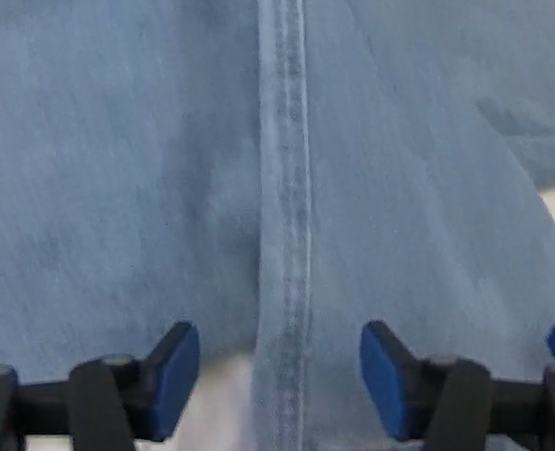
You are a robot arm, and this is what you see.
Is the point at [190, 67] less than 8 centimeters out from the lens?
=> nope
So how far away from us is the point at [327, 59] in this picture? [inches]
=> roughly 8.6 inches
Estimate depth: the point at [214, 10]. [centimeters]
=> roughly 20.0 centimeters
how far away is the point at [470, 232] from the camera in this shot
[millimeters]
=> roughly 237 millimeters
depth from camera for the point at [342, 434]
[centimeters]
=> roughly 19.6 centimeters
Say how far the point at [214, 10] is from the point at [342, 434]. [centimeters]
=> roughly 16.7 centimeters
